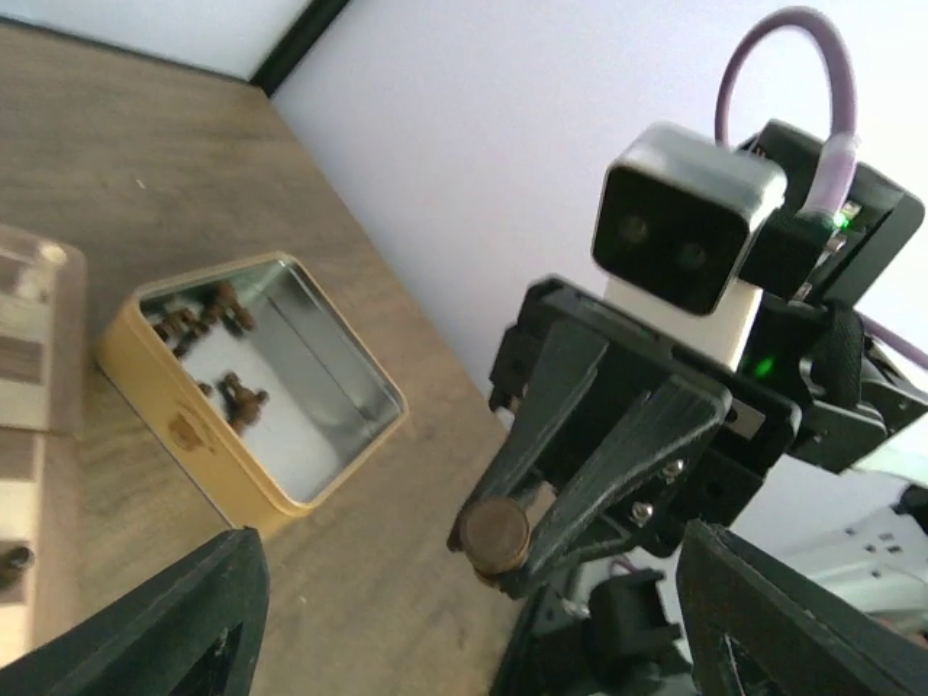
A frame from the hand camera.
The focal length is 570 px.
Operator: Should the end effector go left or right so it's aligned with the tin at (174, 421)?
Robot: Left.
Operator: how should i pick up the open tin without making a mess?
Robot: grip it by its outer sides and keep it level so the small pieces inside don't spill out.
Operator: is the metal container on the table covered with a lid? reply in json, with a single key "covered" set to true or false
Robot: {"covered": false}
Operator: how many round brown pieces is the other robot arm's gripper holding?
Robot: just one
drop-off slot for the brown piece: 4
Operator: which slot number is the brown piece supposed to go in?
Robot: the brown piece should go in slot 4.
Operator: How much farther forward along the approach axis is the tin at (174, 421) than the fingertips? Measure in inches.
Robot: 9.5 in.
